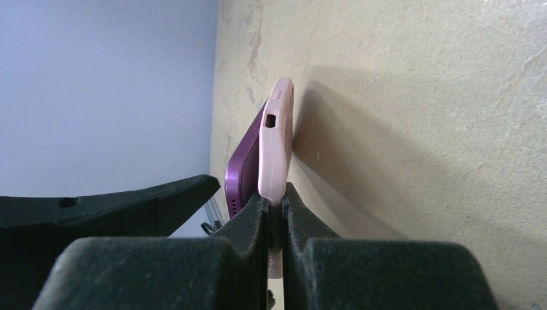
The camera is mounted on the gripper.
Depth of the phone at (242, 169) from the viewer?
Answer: 11.9cm.
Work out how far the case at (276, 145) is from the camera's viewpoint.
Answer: 12.6cm.
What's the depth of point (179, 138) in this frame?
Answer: 68.0cm.
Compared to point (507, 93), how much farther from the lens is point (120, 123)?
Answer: 52.1cm.
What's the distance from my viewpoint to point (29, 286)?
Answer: 13.5cm.
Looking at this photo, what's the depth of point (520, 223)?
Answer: 9.9cm.
